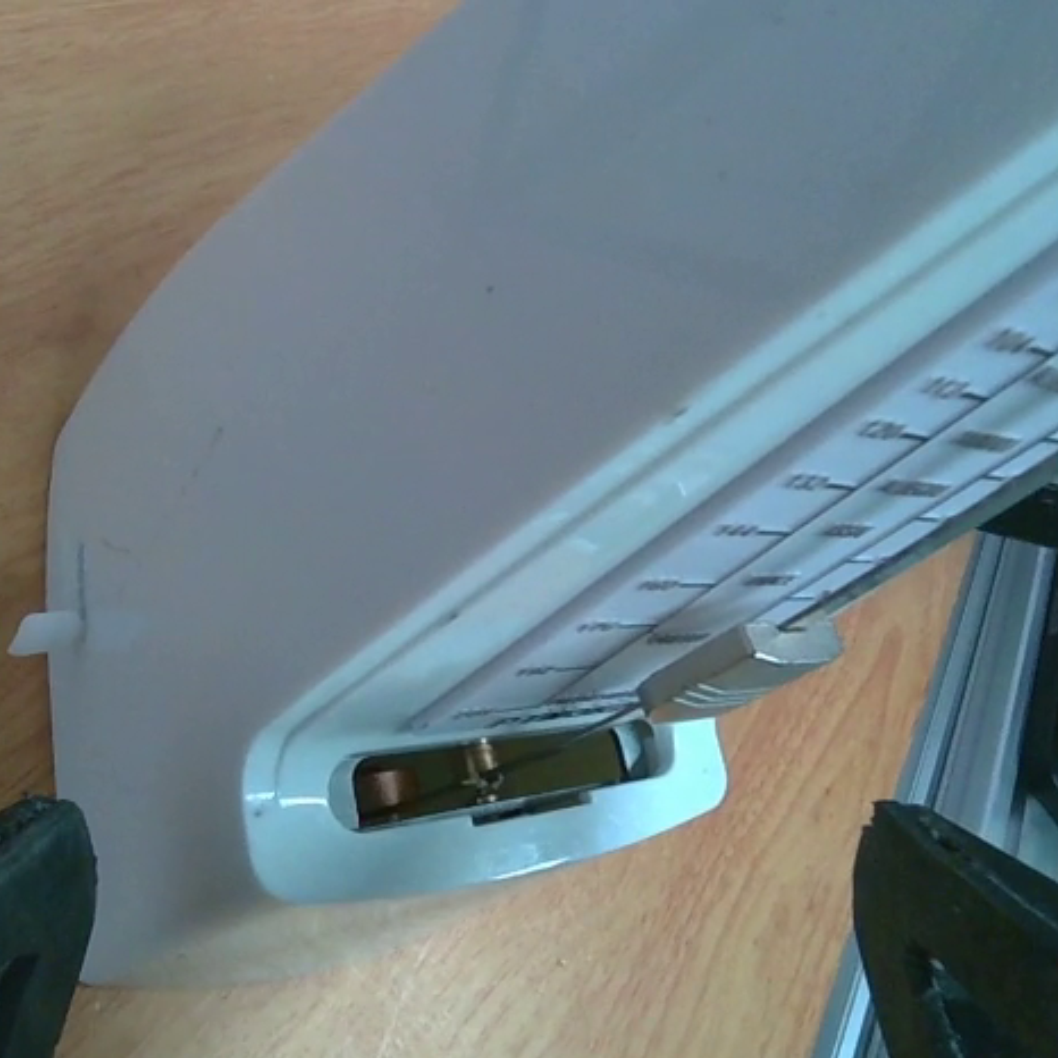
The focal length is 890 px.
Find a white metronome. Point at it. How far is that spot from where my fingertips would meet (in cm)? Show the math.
Where the fingertips would meet: at (473, 853), depth ≈ 9.5 cm
White metronome: at (652, 318), depth ≈ 6.2 cm
Forward = object depth − fingertip depth = 6.2 − 9.5 = -3.3 cm
Right of the fingertips ≈ 1.2 cm
Down from the fingertips ≈ -4.9 cm
Total distance = √(forward² + right² + down²) = √((-3.3)² + 1.2² + (-4.9)²) = 6.0 cm
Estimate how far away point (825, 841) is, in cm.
24.6
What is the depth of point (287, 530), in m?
0.093
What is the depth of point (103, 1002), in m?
0.138
